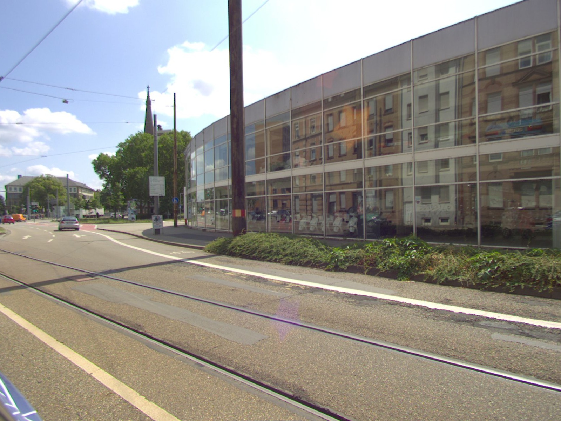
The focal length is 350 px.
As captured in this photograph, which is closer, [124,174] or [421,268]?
[421,268]

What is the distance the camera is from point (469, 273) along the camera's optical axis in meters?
6.69

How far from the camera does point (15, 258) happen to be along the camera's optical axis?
1189 centimetres

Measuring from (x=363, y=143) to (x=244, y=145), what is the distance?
1195cm

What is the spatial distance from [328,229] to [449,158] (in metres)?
6.12

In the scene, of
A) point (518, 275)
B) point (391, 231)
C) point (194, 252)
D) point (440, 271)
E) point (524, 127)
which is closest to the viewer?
point (518, 275)

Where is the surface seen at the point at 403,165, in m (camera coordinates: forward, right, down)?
(13.31, 4.67, -1.65)

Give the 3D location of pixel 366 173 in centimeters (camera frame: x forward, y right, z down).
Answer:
(1389, 339, -144)

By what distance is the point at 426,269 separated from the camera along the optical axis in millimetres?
7339

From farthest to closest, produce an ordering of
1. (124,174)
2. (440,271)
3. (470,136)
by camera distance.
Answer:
(124,174)
(470,136)
(440,271)

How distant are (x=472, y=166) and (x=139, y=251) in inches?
500

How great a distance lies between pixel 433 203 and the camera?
25073mm

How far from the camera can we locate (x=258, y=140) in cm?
2306

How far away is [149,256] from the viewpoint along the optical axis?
1231 centimetres

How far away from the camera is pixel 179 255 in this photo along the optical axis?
40.0 ft

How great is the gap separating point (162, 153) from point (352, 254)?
6939 centimetres

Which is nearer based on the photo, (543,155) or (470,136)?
(543,155)

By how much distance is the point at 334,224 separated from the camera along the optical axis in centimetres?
1559

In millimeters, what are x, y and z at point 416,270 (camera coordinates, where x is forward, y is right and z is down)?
(7309, 2819, 1217)

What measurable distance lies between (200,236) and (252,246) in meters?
10.5

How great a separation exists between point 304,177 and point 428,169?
5.93 m

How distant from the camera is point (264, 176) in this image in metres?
18.4

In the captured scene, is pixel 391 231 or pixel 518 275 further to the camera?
pixel 391 231
